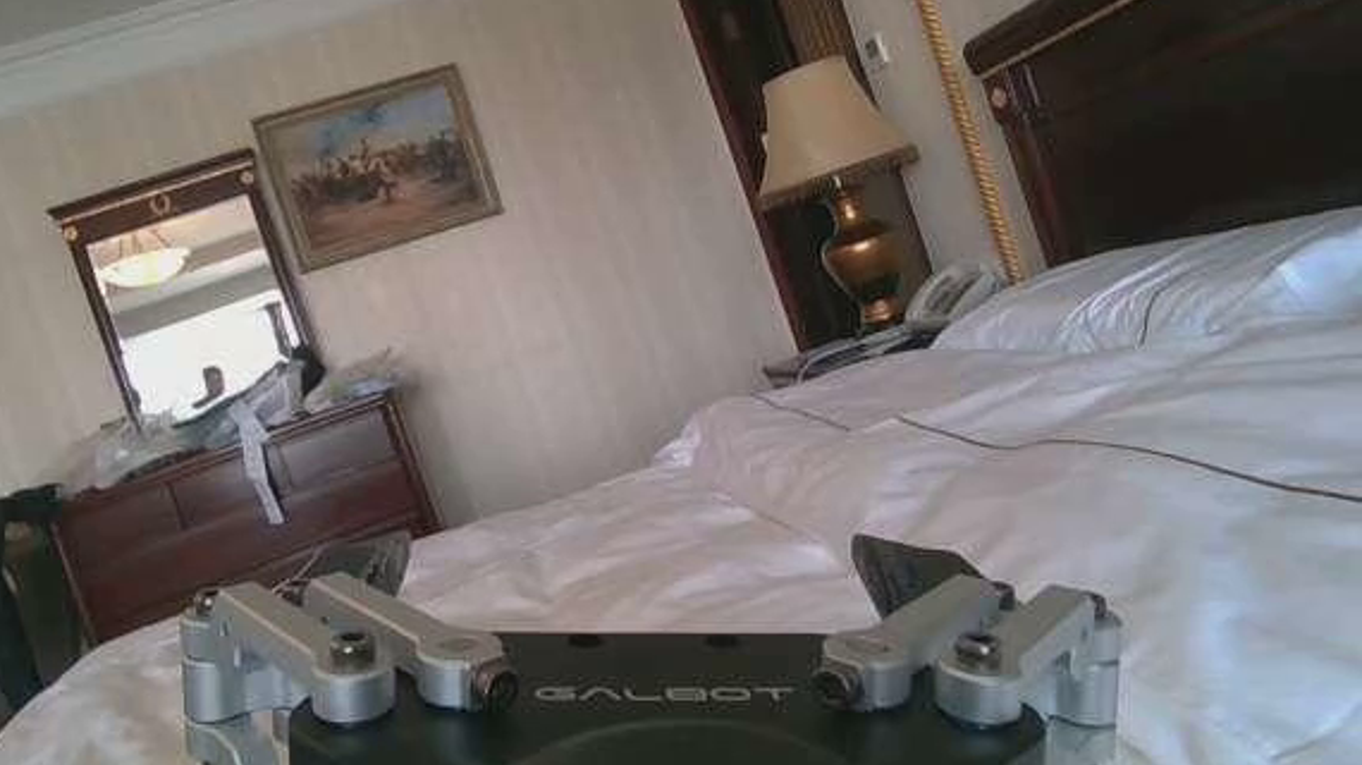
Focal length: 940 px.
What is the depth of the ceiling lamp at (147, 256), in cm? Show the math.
Real size ≈ 21.8 cm
Opposite edges: (129, 287), (160, 236)
Size in the image = √((160 - 129)² + (287 - 236)²) = 60 px
Depth = focal length × real size / size in the image = 940 × 21.8 / 60 = 341.5 cm
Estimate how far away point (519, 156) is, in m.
3.701
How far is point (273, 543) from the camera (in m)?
3.040
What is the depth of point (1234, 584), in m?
0.480
